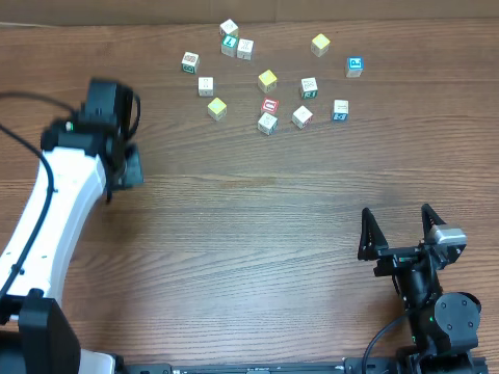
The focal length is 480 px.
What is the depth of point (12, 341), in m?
0.450
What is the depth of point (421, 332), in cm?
65.7
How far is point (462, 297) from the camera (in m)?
0.596
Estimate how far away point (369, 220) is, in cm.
72.1
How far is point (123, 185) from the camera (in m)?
0.724
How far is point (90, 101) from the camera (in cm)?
61.2
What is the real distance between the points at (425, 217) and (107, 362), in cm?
52.7
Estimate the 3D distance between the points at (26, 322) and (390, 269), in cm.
50.0
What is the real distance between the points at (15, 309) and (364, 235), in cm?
50.3
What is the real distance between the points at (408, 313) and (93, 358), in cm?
43.9
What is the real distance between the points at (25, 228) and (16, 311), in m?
0.078
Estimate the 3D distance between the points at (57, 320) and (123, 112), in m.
0.307
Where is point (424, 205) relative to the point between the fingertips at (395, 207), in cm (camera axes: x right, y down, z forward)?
4.8, -0.3, 0.5
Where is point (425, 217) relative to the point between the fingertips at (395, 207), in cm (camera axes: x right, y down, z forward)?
5.0, 1.7, 0.5
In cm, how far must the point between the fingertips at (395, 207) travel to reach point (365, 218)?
5.5
